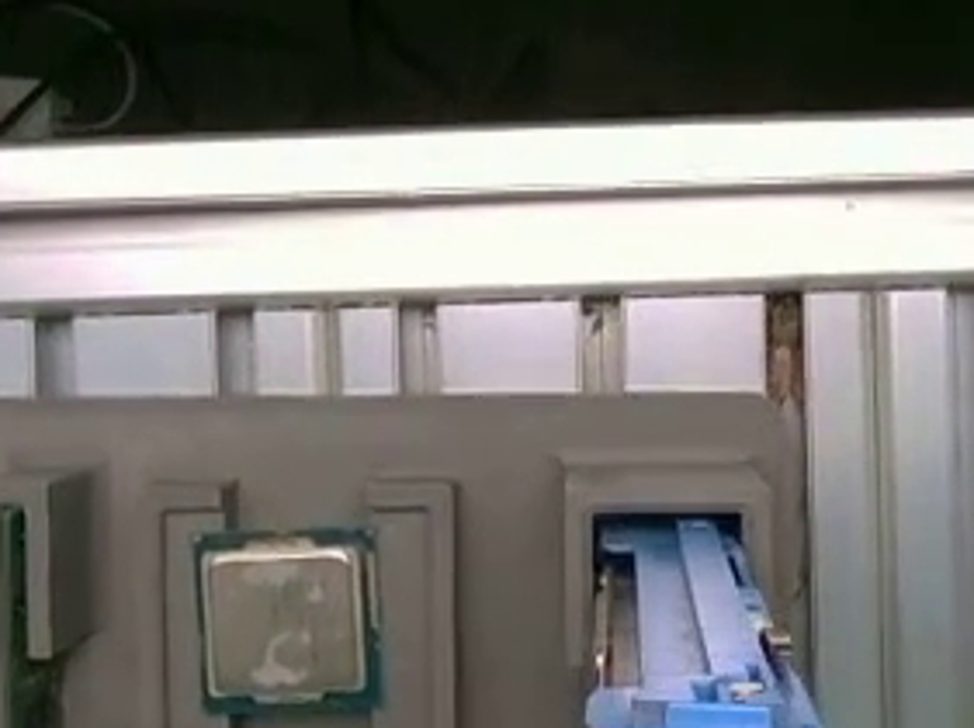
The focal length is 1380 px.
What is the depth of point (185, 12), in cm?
113.8
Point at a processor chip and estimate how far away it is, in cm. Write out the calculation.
Location: (289, 639)
Edge pixels: (283, 537), (289, 706)
Size in pixels = sqrt((289 - 283)^2 + (706 - 537)^2) = 169 px
True size ≈ 3.5 cm
Depth = focal length * true size / size in pixels = 1380 * 3.5 / 169 = 28.6 cm
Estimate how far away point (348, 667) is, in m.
0.28
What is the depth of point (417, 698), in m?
0.28
